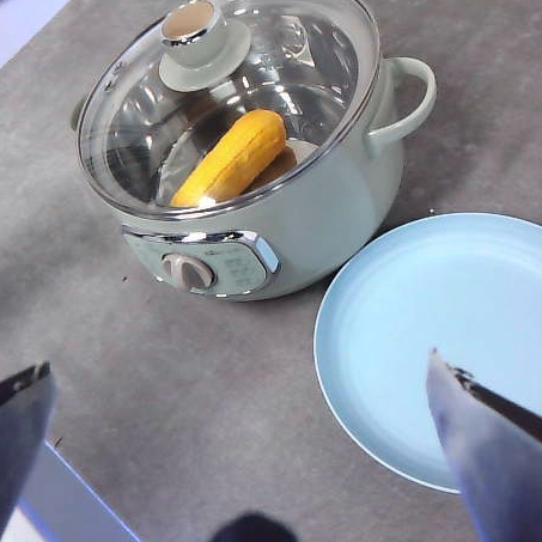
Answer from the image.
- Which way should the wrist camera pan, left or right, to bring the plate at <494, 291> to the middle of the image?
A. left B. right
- B
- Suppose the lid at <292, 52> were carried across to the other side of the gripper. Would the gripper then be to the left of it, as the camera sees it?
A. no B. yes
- A
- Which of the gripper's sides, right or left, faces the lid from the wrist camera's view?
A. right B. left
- A
